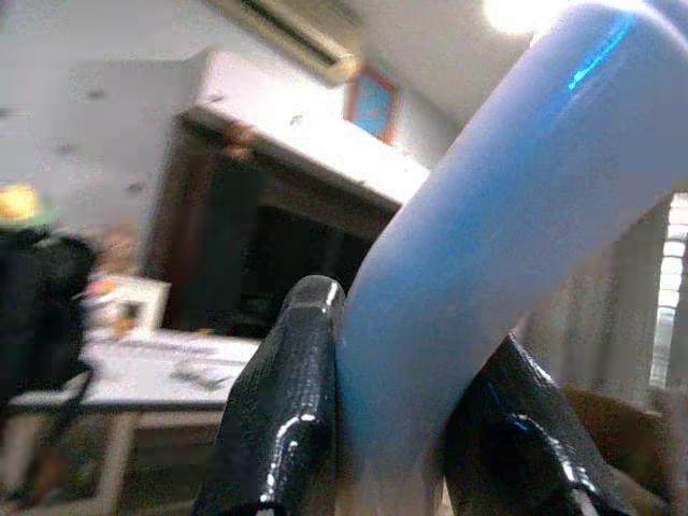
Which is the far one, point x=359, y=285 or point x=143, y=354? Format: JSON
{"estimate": "point x=143, y=354"}
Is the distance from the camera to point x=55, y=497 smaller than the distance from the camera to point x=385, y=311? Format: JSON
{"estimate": false}
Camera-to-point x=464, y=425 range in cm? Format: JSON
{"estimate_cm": 6.3}
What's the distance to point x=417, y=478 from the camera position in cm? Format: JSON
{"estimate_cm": 6.8}
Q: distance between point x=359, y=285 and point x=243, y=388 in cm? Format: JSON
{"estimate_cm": 2.3}
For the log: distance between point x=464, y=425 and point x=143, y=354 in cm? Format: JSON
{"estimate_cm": 111.3}
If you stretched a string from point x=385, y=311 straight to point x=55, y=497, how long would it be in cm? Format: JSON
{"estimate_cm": 105.3}
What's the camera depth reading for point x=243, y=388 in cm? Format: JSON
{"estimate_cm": 6.2}
